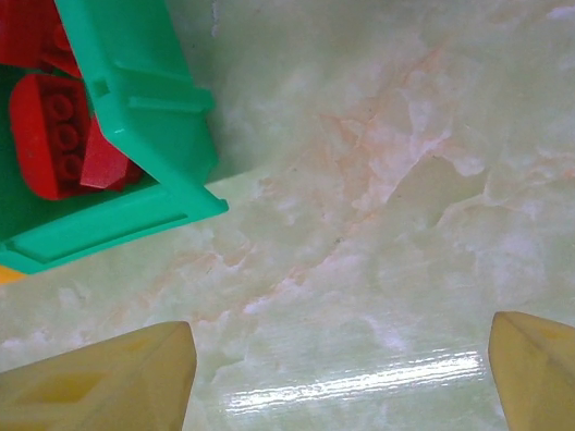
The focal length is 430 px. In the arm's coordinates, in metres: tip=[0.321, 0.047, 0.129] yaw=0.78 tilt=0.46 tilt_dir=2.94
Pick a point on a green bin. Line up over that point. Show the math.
Green bin: pixel (113, 49)
Where the gripper would land: (403, 231)
Error right in the picture ≈ -0.097 m
Error up in the picture ≈ 0.079 m
Picture right, in the arm's axes = (cos(yaw), sin(yaw)) = (cos(0.78), sin(0.78)) = (0.711, 0.703)
Picture up, in the arm's axes = (-sin(yaw), cos(yaw)) = (-0.703, 0.711)
Move = error right × picture right + error up × picture up = -0.097 × (0.711, 0.703) + 0.079 × (-0.703, 0.711) = (-0.125, -0.012) m
New position = tip + move = (0.321, 0.047) + (-0.125, -0.012) = (0.196, 0.035) m
Distance to move = √((-0.125)² + (-0.012)²) = 0.126 m
Lined up already (within 0.02 m)? 0.126 ≥ 0.02, so no
